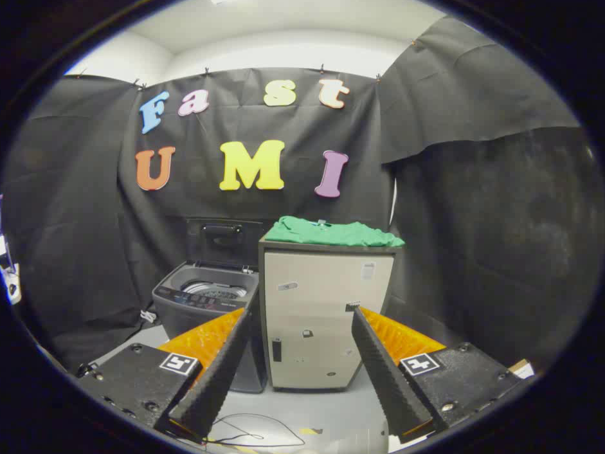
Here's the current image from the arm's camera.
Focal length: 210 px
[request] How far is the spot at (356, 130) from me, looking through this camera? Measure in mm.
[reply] 1062 millimetres
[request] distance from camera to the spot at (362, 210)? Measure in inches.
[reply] 44.5 inches
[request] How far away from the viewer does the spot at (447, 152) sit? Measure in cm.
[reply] 64.2 centimetres
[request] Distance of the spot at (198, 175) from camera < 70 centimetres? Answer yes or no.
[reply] no
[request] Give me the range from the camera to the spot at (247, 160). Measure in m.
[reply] 1.059 metres
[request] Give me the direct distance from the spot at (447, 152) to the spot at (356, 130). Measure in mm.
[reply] 583 millimetres
